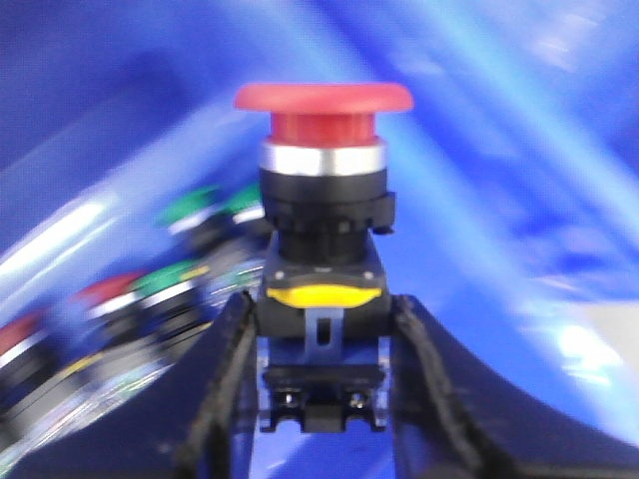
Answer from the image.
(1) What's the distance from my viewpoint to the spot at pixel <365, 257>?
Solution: It's roughly 11.0 cm from the lens.
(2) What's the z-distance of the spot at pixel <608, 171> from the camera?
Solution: The spot at pixel <608, 171> sits about 18.3 cm away.
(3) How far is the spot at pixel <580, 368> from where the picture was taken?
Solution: Approximately 17.1 cm.
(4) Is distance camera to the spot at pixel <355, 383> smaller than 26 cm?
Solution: yes
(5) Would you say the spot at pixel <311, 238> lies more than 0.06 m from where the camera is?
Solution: yes
